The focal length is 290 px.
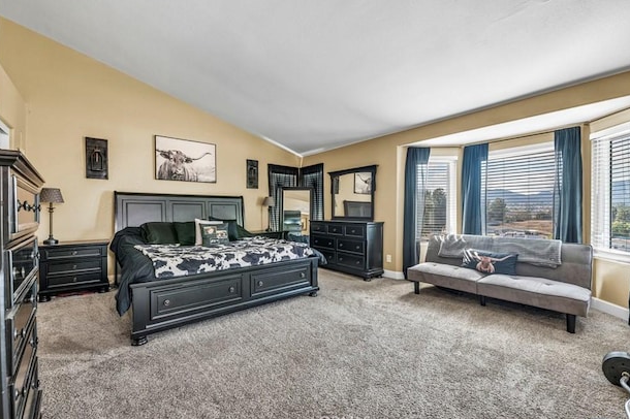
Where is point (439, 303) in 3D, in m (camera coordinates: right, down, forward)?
(1.58, 1.20, 3.63)

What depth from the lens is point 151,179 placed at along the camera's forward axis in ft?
16.3

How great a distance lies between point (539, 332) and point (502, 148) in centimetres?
276

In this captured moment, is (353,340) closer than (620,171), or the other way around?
(353,340)

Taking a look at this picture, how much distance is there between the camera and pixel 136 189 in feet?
15.9

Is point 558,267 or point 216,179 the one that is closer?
point 558,267

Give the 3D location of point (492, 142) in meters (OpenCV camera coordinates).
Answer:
(2.77, -1.04, 4.48)

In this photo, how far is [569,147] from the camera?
12.2 ft

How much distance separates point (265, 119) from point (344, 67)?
2.33m

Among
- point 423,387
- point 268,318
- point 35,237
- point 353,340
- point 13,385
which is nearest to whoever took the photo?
point 13,385

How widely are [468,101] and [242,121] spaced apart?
3880 mm

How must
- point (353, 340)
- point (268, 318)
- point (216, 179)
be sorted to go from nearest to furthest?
point (353, 340) < point (268, 318) < point (216, 179)

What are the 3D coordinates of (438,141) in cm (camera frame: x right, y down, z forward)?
(195, -107, 454)

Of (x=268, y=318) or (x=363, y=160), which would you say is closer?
(x=268, y=318)

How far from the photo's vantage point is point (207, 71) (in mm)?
4035

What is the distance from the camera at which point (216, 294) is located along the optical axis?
3148 mm

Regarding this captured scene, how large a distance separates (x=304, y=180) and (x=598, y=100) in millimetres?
5110

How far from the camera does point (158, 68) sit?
14.1 feet

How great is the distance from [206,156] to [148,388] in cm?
431

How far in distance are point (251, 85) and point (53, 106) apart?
2.90 metres

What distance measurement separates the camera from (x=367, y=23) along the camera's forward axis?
2540 mm

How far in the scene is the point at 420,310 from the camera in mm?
3423

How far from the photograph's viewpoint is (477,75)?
2.98m
